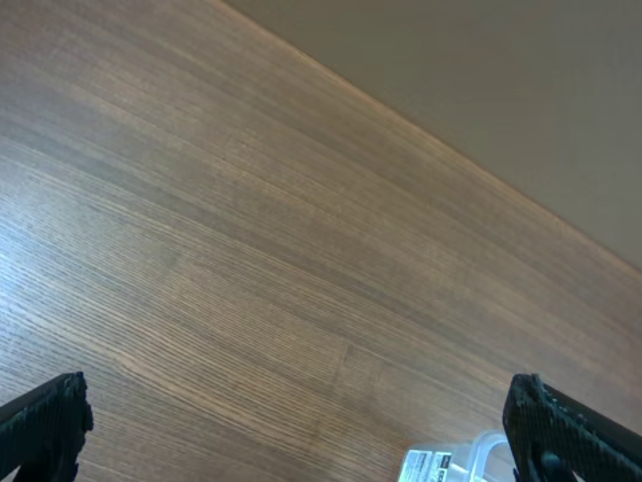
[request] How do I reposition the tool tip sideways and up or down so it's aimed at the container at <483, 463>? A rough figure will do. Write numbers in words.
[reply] Twelve centimetres to the right, then eighteen centimetres down.
